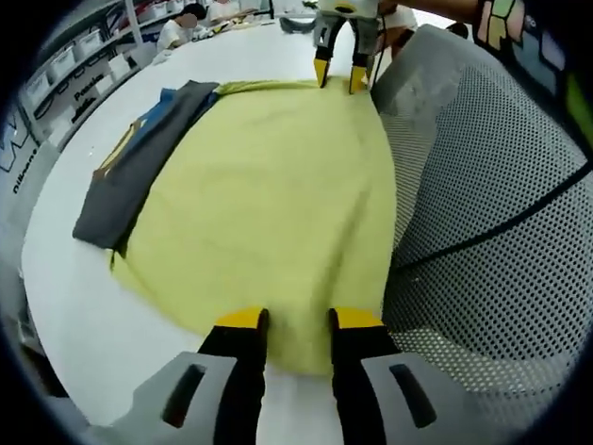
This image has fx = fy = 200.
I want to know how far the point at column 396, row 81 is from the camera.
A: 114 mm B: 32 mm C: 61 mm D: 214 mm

D

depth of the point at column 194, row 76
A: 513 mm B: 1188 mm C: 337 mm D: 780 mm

C

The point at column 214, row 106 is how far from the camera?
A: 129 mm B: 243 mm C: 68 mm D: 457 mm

B

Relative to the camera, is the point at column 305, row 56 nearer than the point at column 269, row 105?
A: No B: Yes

A

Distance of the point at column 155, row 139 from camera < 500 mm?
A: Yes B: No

A

